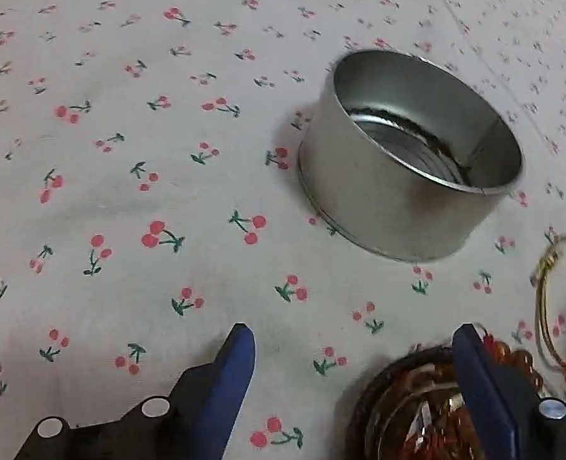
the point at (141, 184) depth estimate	6.3 in.
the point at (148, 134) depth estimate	6.9 in.
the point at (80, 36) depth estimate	7.8 in.
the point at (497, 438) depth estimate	2.7 in.
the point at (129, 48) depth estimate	7.8 in.
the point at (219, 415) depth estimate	3.4 in.
